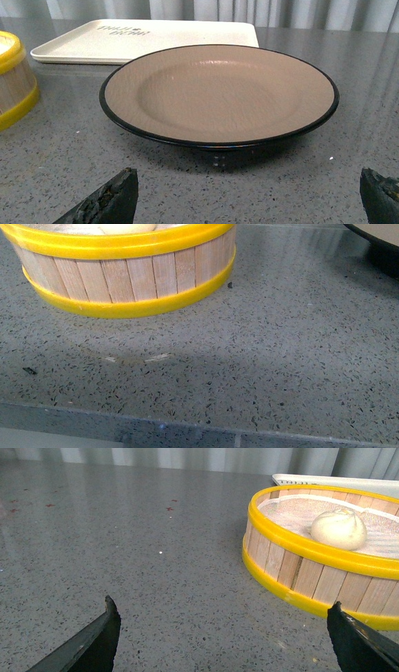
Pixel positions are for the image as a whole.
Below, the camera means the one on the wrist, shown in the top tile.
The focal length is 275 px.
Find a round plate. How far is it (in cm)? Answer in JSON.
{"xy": [220, 91], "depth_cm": 31.1}
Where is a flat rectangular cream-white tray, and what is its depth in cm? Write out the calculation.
Location: (138, 39)
Opposite edges: (48, 42), (258, 42)
Size in pixels = 258 − 48 = 210 px
Actual size ≈ 39.0 cm
Depth = focal length × actual size ÷ size in pixels = 275 × 39.0 ÷ 210 = 51.1 cm
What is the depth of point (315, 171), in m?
0.23
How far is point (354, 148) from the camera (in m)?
0.26
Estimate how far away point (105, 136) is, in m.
0.27
